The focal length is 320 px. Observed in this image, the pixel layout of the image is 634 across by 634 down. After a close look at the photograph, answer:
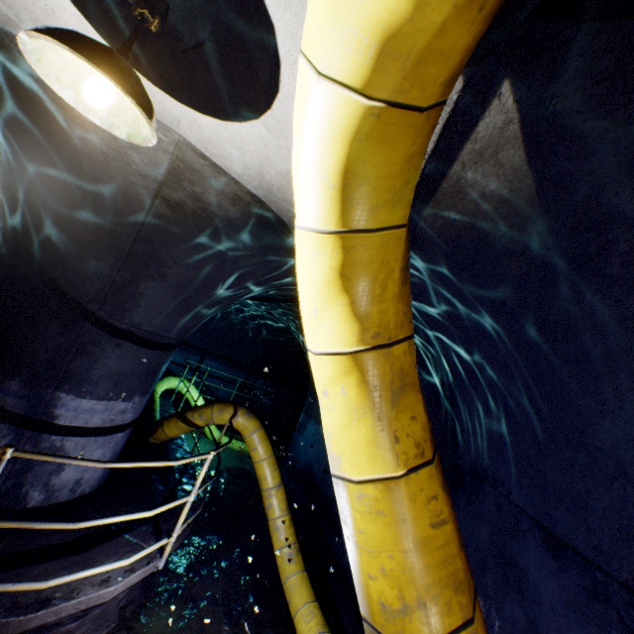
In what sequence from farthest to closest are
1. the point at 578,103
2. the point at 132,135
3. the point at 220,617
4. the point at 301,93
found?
the point at 220,617 → the point at 132,135 → the point at 578,103 → the point at 301,93

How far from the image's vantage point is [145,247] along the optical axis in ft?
11.0

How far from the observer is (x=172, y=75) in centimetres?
172

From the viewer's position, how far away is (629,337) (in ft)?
4.56

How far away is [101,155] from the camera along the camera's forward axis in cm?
270

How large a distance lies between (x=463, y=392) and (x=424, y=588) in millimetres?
3178

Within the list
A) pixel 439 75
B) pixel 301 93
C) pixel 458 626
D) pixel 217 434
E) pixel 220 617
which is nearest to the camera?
pixel 439 75

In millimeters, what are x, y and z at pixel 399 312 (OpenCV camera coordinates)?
(293, -16, 1123)

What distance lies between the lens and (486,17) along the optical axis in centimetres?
70

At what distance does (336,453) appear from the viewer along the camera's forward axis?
1.17 metres

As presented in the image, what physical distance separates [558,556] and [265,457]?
435 cm

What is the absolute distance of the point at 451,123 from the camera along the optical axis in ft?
4.70

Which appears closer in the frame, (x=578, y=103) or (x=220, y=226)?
(x=578, y=103)

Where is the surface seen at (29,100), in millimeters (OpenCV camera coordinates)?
(-2262, -1702, 2492)

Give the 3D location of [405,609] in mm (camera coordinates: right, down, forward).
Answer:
(281, 928, 1005)

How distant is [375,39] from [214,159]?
2.02m

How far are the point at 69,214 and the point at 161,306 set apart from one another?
1283 millimetres

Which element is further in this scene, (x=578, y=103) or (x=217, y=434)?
(x=217, y=434)

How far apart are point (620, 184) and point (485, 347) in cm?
182

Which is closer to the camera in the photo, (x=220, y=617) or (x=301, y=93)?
(x=301, y=93)

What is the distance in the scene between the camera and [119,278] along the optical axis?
11.4 ft

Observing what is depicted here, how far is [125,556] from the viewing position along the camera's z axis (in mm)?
3400

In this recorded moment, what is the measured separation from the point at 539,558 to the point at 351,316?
98.1 inches
